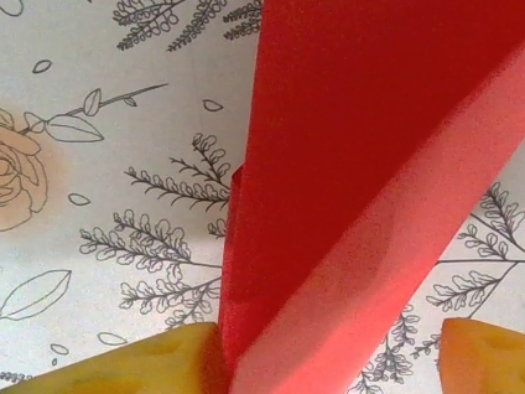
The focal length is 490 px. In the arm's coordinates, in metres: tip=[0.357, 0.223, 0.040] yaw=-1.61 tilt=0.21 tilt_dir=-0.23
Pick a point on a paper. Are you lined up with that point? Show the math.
Paper: at (398, 112)
Spot straight below the gripper: (331, 329)
Offset right in the picture ≈ 0.014 m
Offset up in the picture ≈ 0.044 m
Picture right, in the arm's axes = (cos(yaw), sin(yaw)) = (cos(-1.61), sin(-1.61)) = (-0.039, -0.999)
Picture up, in the arm's axes = (-sin(yaw), cos(yaw)) = (0.999, -0.039)
Move = offset right × picture right + offset up × picture up = 0.014 × (-0.039, -0.999) + 0.044 × (0.999, -0.039) = (0.043, -0.016) m
Goal = tip + move = (0.357, 0.223) + (0.043, -0.016) = (0.400, 0.207) m
Length of the move = √(0.043² + (-0.016)²) = 0.046 m
Lined up (within 0.02 m)? 0.046 ≥ 0.02, so no
